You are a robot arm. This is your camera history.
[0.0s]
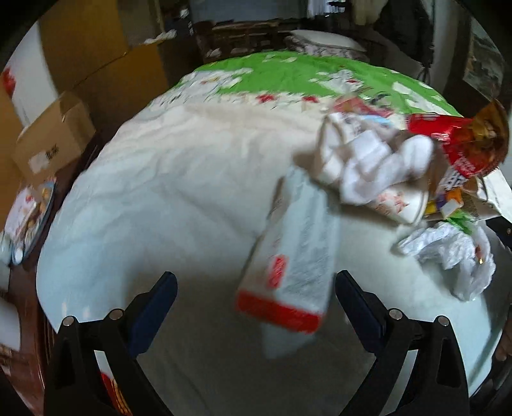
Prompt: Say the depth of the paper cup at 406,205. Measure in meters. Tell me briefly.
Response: 0.109 m, roughly.

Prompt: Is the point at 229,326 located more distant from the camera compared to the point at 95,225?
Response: no

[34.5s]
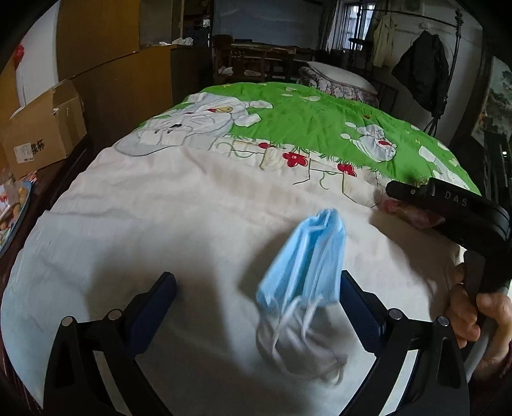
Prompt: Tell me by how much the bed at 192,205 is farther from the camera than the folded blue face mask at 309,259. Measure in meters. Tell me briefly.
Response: Just about 0.048 m.

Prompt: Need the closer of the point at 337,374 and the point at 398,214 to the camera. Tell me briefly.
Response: The point at 337,374, by the look of it.

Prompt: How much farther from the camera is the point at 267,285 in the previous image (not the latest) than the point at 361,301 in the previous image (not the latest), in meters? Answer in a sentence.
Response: Depth difference is 0.024 m.

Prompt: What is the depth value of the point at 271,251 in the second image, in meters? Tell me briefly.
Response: 0.132 m, roughly.

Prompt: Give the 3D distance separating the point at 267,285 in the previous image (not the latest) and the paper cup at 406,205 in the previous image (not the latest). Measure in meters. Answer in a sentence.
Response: My estimate is 0.109 m.

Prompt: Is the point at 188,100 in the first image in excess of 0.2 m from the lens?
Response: yes

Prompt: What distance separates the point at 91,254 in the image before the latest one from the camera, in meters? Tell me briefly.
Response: Depth: 0.125 m.

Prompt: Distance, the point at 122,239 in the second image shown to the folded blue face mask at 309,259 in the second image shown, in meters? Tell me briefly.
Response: Estimated: 0.133 m.

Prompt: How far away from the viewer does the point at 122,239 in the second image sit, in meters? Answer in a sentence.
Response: The depth is 0.125 m.

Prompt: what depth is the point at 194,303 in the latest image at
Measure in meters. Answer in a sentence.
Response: It's roughly 0.104 m from the lens.

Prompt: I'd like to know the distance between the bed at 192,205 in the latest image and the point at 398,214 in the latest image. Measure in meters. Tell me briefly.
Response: Straight line: 0.190 m.

